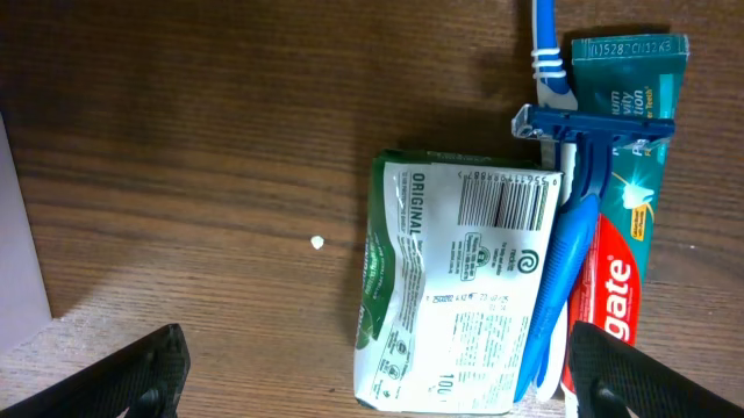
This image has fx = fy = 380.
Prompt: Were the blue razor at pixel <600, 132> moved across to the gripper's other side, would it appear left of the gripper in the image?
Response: Yes.

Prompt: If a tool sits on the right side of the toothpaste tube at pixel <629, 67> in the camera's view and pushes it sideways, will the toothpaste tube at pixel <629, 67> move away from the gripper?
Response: No.

